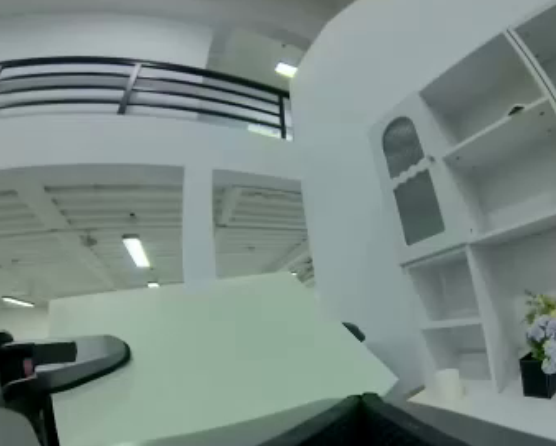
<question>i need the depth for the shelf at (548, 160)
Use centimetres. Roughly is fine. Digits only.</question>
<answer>52</answer>
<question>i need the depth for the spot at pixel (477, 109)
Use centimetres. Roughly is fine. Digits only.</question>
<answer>79</answer>
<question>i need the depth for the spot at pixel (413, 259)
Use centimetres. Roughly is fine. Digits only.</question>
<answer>79</answer>
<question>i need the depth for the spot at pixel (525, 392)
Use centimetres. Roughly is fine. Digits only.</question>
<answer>34</answer>
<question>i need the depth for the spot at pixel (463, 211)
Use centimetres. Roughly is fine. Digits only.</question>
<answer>66</answer>
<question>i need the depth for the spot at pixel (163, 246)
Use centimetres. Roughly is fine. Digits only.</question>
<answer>365</answer>
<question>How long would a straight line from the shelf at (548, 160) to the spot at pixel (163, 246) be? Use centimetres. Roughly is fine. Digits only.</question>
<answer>405</answer>
